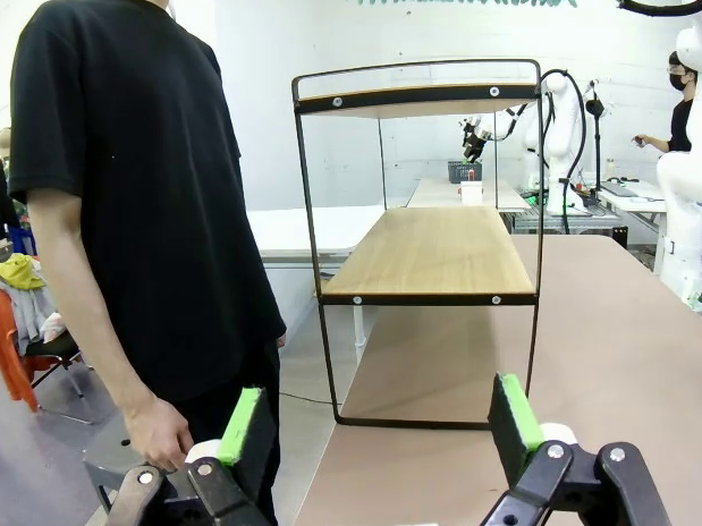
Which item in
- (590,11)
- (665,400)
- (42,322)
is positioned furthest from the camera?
(590,11)

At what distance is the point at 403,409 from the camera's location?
17.71 inches

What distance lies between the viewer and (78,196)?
385mm

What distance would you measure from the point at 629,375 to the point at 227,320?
557mm

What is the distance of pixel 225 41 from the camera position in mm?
1816

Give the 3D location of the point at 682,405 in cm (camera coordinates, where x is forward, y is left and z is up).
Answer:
(35.8, -40.1, -17.0)

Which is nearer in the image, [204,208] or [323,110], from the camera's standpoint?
[323,110]

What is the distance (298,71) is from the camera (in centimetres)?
286.5

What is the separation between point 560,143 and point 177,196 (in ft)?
6.209

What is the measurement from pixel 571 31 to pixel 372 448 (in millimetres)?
3700

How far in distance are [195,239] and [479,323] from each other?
17.38 inches

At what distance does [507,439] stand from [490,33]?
362.4 centimetres

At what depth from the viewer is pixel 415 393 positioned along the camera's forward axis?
476 mm

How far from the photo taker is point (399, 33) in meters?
3.098

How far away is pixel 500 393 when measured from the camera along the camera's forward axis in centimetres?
12.0

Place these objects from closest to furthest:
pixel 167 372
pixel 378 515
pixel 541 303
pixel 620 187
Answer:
1. pixel 378 515
2. pixel 167 372
3. pixel 541 303
4. pixel 620 187

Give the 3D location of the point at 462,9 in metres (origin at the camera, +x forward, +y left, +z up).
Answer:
(2.918, -0.937, 2.137)

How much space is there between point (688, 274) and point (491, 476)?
859 millimetres

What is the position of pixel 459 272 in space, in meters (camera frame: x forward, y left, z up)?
(0.404, -0.110, -0.010)

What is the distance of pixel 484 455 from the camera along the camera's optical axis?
0.363 m

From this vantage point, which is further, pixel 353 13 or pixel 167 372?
pixel 353 13

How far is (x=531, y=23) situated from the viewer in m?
2.818

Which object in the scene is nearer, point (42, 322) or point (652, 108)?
point (42, 322)
